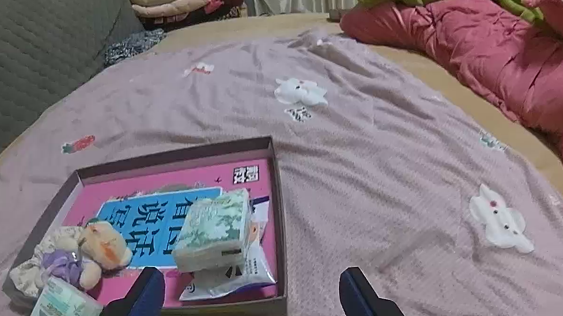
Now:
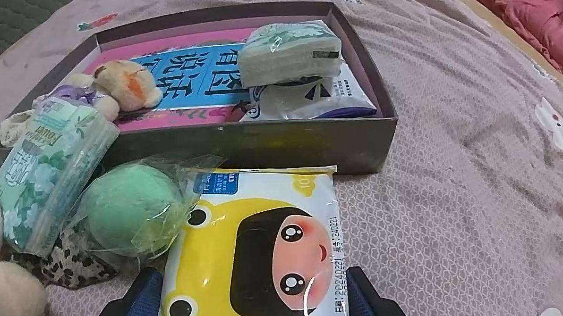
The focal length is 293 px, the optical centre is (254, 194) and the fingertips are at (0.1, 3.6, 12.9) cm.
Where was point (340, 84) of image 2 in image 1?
[250, 263]
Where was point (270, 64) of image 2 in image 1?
[194, 259]
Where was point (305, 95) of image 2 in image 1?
[225, 274]
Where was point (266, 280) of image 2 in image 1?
out of view
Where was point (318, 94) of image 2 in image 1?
[234, 272]
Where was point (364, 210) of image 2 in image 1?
out of view
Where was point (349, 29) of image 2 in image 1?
[276, 180]
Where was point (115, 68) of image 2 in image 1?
[93, 239]
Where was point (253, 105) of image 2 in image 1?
[190, 282]
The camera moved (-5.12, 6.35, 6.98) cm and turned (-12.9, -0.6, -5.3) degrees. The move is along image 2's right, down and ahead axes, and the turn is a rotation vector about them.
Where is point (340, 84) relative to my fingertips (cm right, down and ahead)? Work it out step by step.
In image 1: (250, 263)
Lens distortion: too large to triangulate
Depth by eye ~ 15.0 cm
Right of the camera ~ 4.8 cm
Down from the camera ~ -6.1 cm
Offset = (right, down, depth) - fingertips = (4.8, -6.1, 15.0) - (0.1, 3.6, 12.9) = (4.7, -9.7, 2.1) cm
Is that point where the fingertips would close? no
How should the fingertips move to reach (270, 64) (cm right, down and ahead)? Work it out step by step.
In image 1: (194, 259)
Lens distortion: too large to triangulate
Depth by eye ~ 14.0 cm
Right of the camera ~ 0.8 cm
Down from the camera ~ -6.7 cm
Offset = (right, down, depth) - fingertips = (0.8, -6.7, 14.0) - (0.1, 3.6, 12.9) = (0.7, -10.3, 1.1) cm
Is that point where the fingertips would close? no
